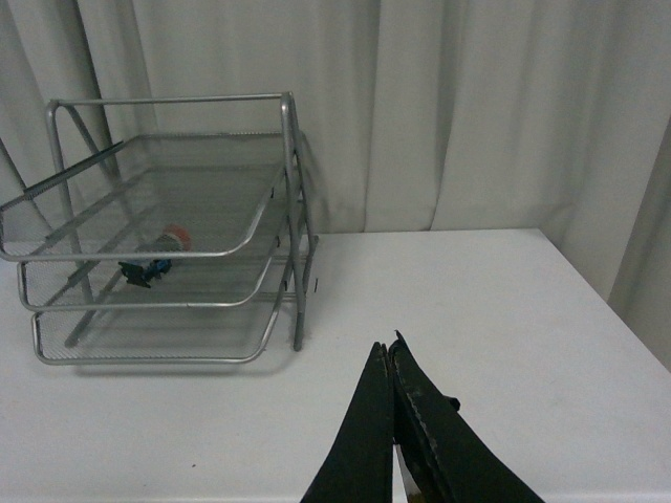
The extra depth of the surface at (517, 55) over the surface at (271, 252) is 6 inches.
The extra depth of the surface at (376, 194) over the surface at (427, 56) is 5 inches.
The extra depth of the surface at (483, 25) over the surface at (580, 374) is 4 inches.
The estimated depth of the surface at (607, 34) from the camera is 22 inches.
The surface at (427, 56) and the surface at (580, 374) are 18 inches apart.
